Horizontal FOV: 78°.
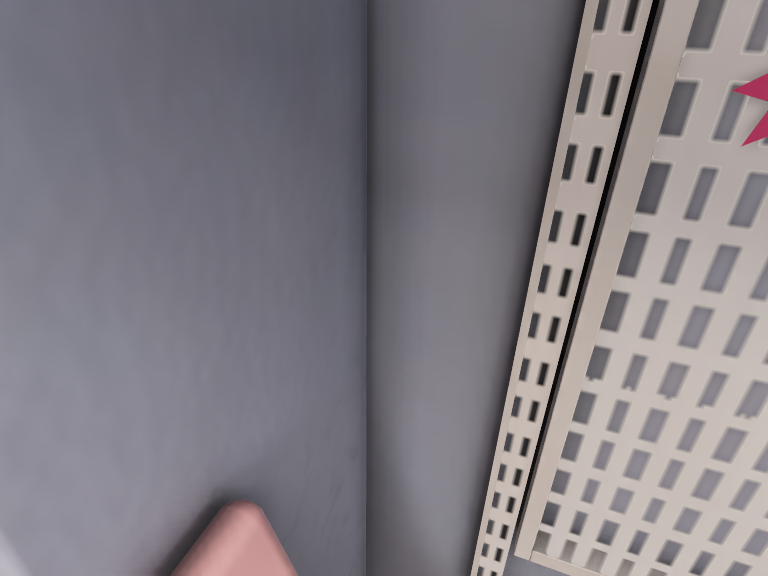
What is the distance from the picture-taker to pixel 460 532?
0.431 metres

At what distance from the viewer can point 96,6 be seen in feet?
0.375

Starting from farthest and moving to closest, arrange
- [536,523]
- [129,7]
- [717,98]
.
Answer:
1. [536,523]
2. [717,98]
3. [129,7]

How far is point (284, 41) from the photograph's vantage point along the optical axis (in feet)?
0.616

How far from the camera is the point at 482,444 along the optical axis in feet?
1.215

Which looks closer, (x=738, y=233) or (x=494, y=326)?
(x=738, y=233)

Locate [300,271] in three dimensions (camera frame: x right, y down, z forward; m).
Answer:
(-0.042, -0.008, 0.238)

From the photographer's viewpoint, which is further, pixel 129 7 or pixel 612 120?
pixel 612 120

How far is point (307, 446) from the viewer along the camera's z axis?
292mm

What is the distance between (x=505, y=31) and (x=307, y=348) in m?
0.192

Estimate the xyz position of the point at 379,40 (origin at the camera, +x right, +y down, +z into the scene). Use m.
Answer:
(-0.002, -0.134, 0.258)

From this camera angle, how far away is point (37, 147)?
0.355 feet

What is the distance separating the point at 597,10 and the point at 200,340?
22.4 centimetres

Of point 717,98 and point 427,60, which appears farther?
point 427,60

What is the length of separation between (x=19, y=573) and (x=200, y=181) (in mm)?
121

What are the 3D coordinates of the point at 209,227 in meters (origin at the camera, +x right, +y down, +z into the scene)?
(-0.062, -0.021, 0.168)

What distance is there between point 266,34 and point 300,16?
27mm

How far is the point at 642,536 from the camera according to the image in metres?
0.356

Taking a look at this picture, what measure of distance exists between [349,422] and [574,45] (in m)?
0.280

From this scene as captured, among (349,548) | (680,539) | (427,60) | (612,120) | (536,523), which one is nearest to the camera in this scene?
(612,120)

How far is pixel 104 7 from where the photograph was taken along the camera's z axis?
116 mm

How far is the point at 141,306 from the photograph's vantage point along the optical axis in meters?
0.146

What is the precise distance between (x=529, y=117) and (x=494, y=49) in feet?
0.125
